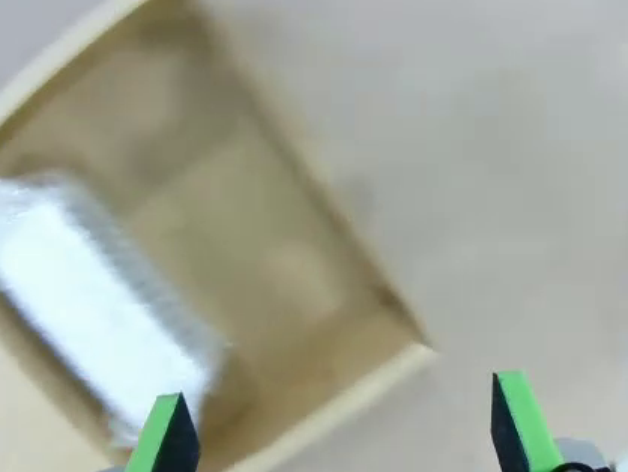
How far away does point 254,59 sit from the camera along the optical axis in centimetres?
31.9

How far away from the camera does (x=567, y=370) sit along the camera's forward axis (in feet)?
1.300

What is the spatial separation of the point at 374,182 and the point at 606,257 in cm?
19.3

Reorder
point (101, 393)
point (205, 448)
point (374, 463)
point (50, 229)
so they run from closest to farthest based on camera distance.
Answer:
point (50, 229)
point (101, 393)
point (205, 448)
point (374, 463)

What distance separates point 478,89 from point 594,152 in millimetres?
102

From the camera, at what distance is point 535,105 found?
342 millimetres

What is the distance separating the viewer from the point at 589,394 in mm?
405

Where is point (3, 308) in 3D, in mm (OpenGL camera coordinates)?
(-173, -40, -269)

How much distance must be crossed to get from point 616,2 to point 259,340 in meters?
0.351

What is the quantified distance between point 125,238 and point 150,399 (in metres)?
0.107

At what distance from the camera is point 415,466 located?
40.1 centimetres

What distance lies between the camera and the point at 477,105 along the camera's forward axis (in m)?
0.339

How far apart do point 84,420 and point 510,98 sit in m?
0.332

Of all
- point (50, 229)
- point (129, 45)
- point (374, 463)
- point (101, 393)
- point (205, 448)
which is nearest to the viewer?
point (50, 229)

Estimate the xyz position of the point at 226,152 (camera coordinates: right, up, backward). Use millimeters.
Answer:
(-54, 51, -330)

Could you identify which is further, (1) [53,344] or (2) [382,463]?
(2) [382,463]

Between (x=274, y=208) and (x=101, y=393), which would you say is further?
(x=274, y=208)

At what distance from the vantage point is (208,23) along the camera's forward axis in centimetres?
31.1

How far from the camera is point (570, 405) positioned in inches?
15.95

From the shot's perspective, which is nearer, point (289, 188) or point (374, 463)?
point (289, 188)

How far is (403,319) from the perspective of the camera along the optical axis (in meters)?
0.324

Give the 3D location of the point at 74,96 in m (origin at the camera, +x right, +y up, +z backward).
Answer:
(-0.150, 0.087, -0.312)

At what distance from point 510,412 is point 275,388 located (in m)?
0.259
